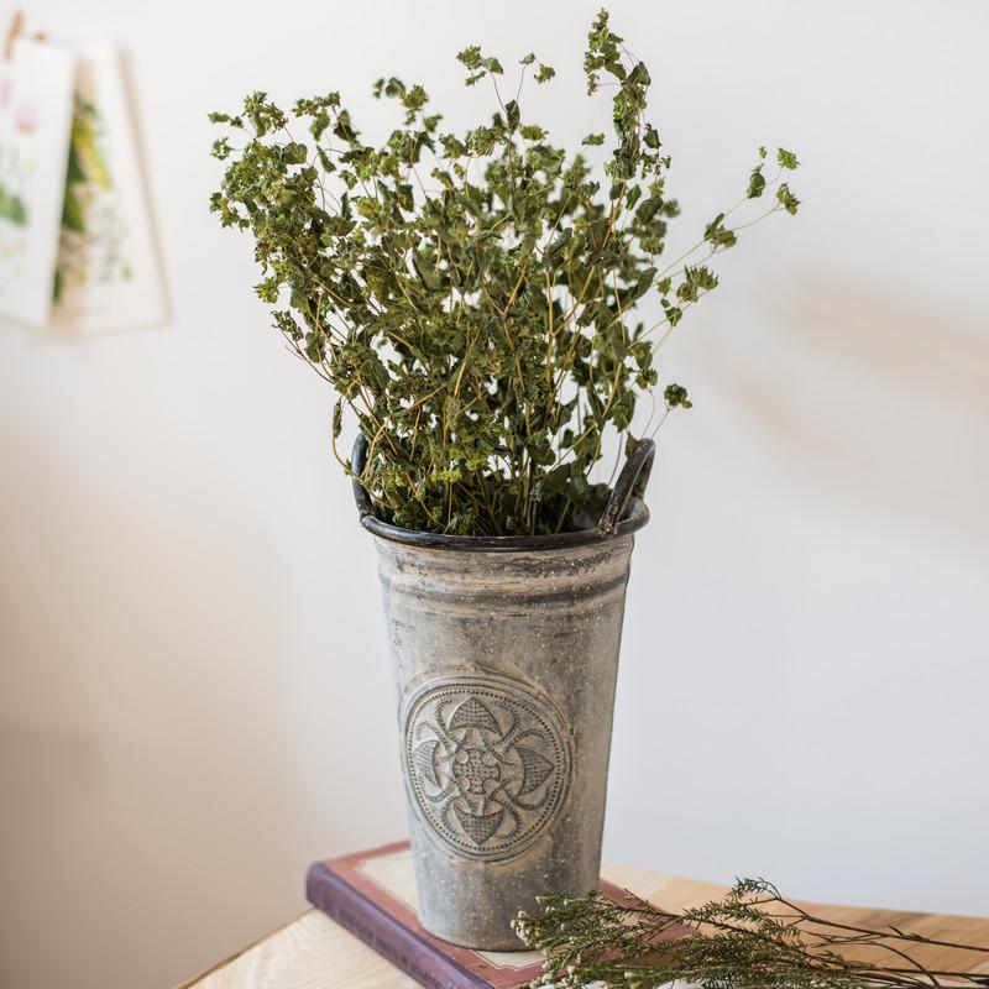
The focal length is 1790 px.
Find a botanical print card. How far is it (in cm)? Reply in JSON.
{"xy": [104, 209], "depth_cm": 147.2}
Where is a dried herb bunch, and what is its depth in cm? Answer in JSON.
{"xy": [477, 283], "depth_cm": 99.0}
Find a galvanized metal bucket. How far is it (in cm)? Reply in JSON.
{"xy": [505, 705], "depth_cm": 106.4}
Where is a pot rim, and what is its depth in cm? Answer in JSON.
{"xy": [602, 533], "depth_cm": 104.2}
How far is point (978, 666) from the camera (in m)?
1.189
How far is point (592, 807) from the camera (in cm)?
110.9
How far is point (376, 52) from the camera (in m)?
1.319
